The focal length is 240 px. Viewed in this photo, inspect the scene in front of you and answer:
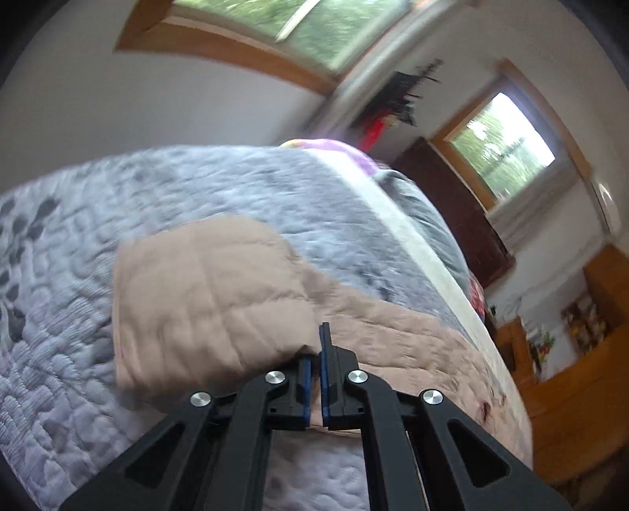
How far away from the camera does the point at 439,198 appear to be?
2.245 meters

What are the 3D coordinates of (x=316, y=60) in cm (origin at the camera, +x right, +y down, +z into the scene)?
(1.9, -128.5, 109.6)

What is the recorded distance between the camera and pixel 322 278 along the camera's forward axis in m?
0.230

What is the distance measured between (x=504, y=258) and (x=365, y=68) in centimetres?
234.4

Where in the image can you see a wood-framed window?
(274, 23)

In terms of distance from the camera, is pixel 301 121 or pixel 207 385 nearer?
pixel 207 385

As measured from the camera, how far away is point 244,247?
13.0cm

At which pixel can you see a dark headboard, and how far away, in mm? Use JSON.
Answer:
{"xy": [451, 212], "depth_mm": 2228}

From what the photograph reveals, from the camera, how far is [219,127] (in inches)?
39.45

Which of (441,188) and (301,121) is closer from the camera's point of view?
(301,121)

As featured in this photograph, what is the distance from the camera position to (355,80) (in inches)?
49.31

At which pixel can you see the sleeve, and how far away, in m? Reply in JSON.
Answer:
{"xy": [205, 307], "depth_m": 0.101}

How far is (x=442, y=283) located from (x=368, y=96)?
1604 mm

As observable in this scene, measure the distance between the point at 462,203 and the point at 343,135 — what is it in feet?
4.752

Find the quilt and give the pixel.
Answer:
(59, 353)

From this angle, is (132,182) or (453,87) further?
(453,87)

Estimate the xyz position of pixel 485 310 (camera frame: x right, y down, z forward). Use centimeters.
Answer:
(194.1, 49.5, 219.1)

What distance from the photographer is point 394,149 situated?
7.499 ft

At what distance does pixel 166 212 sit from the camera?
0.166m

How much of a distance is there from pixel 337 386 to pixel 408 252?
1.377ft

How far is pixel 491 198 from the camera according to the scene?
2.016 metres
